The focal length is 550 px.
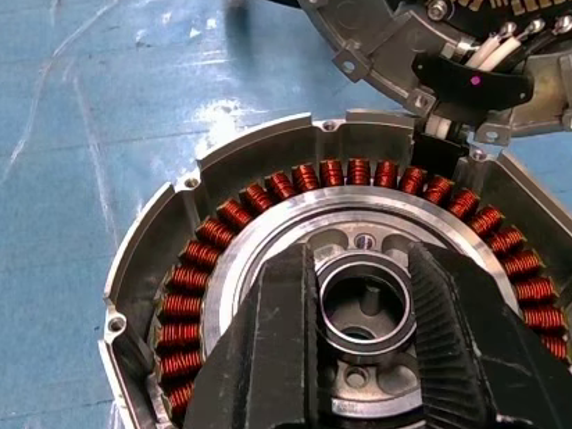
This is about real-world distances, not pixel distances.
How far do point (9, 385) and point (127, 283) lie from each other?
0.146 feet

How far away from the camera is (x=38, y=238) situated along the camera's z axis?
0.15 meters

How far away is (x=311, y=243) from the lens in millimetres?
113

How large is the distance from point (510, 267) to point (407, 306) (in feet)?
0.09

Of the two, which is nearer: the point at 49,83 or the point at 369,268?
the point at 369,268

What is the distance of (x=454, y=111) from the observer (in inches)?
4.52

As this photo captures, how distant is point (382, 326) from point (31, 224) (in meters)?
0.10

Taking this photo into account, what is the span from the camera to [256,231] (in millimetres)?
114

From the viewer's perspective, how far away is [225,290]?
107 millimetres

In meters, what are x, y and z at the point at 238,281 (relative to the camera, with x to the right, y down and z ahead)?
(-0.009, 0.013, 0.108)

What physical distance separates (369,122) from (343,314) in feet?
0.15

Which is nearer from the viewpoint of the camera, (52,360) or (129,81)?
(52,360)

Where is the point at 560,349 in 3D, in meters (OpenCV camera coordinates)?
(0.050, 0.025, 0.099)

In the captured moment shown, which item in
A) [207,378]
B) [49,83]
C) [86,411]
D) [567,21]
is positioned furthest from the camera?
[49,83]

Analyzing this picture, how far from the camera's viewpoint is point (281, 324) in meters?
0.07

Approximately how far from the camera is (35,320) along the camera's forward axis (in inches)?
5.26

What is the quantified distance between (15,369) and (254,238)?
2.55 inches

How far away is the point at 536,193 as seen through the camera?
11.2cm

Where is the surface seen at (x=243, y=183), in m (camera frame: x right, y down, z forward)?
(-0.009, -0.007, 0.124)

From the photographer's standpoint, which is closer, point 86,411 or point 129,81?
point 86,411

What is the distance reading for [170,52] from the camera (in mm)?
194

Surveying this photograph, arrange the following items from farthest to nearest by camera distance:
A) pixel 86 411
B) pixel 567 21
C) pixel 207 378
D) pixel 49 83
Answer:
pixel 49 83, pixel 86 411, pixel 567 21, pixel 207 378

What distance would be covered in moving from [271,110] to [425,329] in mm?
104
